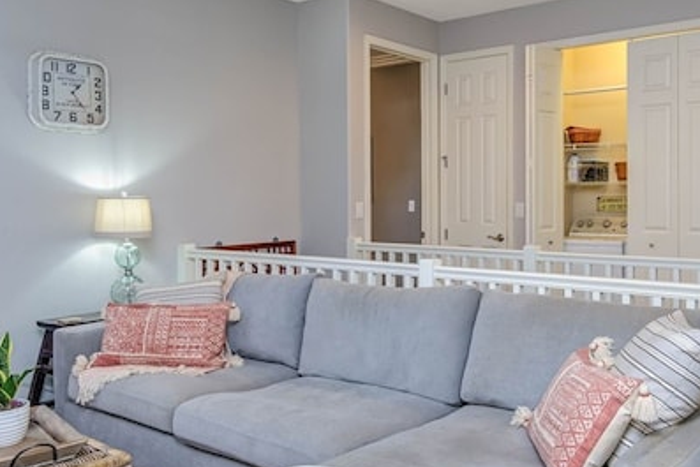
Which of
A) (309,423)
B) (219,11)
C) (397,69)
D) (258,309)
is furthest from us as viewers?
(397,69)

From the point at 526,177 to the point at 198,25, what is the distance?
2.68m

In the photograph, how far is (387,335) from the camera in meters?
2.80

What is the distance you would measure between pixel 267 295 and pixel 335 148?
190 cm

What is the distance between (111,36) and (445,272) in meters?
2.61

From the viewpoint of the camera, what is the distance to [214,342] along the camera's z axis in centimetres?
323

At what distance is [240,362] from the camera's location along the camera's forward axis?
3.26 metres

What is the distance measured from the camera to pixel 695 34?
427 centimetres

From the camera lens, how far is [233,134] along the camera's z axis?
15.7 feet

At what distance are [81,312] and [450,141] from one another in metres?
3.11

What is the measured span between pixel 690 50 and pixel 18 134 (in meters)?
4.27

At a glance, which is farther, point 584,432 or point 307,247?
point 307,247

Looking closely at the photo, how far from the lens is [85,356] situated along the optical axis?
3252 millimetres

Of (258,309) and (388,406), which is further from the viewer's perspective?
(258,309)

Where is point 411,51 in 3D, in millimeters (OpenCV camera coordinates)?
(512, -1499, 5333)

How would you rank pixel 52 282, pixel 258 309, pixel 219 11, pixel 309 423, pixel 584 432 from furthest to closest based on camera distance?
pixel 219 11 → pixel 52 282 → pixel 258 309 → pixel 309 423 → pixel 584 432

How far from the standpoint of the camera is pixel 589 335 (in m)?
2.23

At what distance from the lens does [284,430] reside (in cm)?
236

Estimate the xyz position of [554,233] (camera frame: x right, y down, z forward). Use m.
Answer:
(1.68, 0.00, 5.27)

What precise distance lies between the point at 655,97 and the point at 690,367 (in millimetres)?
3333

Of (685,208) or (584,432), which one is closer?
(584,432)

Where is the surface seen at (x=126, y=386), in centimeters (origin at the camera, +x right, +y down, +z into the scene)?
(-95, 65, 300)

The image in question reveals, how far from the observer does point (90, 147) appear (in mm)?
4076
